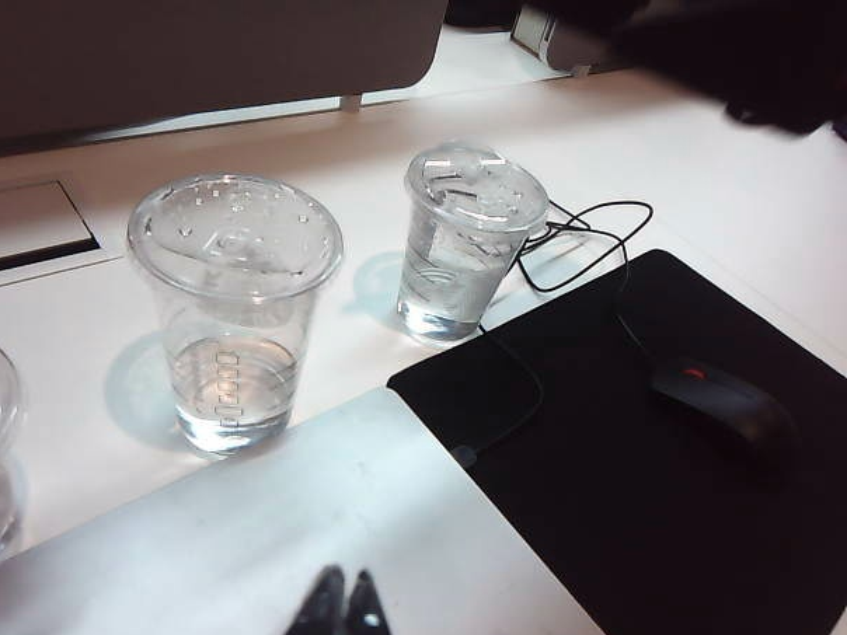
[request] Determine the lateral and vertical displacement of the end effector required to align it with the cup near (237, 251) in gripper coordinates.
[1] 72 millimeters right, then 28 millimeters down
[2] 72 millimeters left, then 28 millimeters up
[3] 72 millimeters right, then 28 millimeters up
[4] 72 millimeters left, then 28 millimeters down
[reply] [4] 72 millimeters left, then 28 millimeters down
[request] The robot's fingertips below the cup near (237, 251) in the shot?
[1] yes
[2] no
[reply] [1] yes
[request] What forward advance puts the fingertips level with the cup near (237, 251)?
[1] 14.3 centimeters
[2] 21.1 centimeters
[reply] [2] 21.1 centimeters
